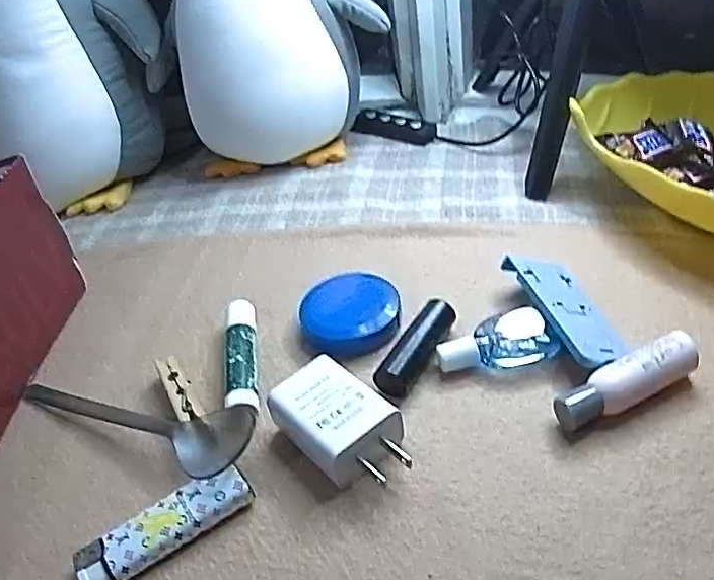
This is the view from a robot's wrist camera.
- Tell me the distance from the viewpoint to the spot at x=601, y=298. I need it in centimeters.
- roughly 31 cm
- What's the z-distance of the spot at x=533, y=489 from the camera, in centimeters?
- roughly 23 cm
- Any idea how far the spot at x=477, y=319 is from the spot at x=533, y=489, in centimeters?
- roughly 10 cm
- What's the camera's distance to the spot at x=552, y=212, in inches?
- roughly 15 in
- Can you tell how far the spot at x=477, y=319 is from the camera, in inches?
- roughly 12 in
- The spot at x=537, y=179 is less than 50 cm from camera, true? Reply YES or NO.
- YES
